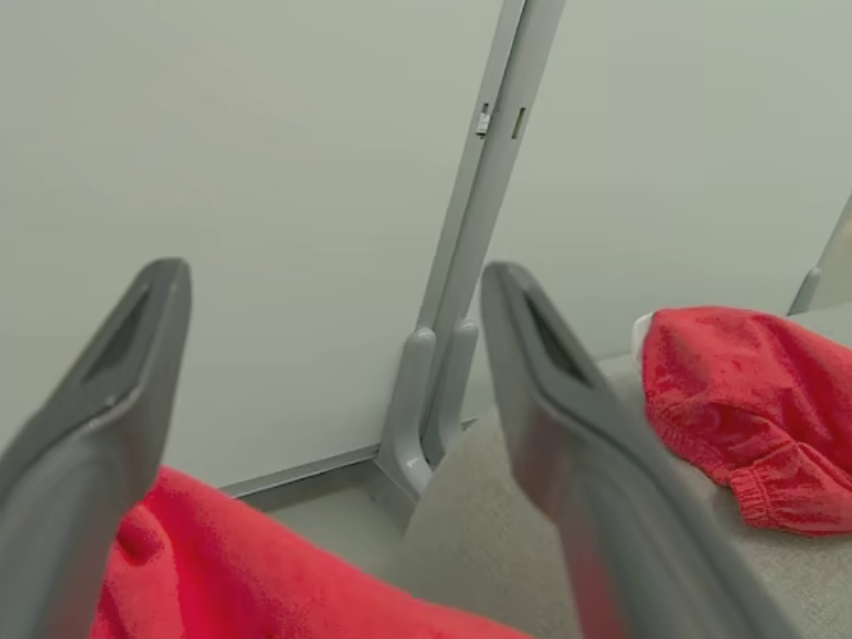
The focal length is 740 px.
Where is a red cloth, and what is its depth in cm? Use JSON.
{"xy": [832, 438], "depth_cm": 44.5}
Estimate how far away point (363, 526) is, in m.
0.872
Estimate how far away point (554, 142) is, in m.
0.848
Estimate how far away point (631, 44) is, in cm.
85.2
